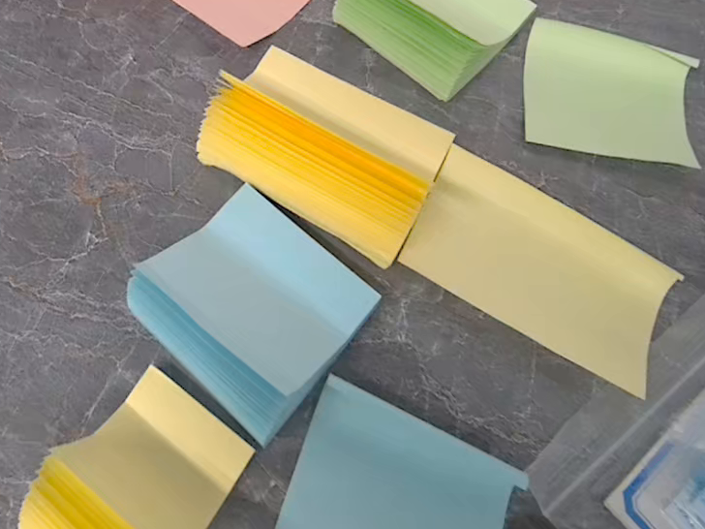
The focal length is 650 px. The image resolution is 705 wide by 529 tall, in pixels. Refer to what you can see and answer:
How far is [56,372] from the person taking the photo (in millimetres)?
271

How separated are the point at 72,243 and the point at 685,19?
0.358 metres

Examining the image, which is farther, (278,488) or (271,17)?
(271,17)

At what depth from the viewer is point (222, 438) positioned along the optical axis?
0.266 metres

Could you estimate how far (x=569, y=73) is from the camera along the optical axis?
0.382m

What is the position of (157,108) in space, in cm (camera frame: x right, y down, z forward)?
(-10.3, -7.8, 33.4)

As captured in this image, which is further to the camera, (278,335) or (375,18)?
(375,18)

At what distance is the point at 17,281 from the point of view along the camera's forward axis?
0.925 feet

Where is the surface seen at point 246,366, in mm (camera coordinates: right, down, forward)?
(-41, 35, 250)

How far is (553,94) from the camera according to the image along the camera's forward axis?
14.83 inches

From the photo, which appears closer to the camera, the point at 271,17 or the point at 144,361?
the point at 144,361

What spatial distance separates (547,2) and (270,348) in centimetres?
26.5

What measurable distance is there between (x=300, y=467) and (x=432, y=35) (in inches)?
8.25

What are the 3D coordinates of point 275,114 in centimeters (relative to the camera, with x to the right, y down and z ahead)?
(-3.6, -6.5, 30.3)

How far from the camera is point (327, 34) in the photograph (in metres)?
0.375

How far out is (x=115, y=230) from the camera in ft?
0.991

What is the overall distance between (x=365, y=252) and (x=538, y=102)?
0.132 meters

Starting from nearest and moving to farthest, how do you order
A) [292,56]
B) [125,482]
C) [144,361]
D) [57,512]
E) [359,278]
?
[57,512] < [125,482] < [144,361] < [359,278] < [292,56]

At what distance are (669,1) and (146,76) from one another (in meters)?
0.302

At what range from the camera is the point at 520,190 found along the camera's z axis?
337mm

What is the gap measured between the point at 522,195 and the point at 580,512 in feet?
0.409

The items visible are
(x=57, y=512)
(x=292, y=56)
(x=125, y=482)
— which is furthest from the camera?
(x=292, y=56)

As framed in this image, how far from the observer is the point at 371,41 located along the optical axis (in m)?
0.367
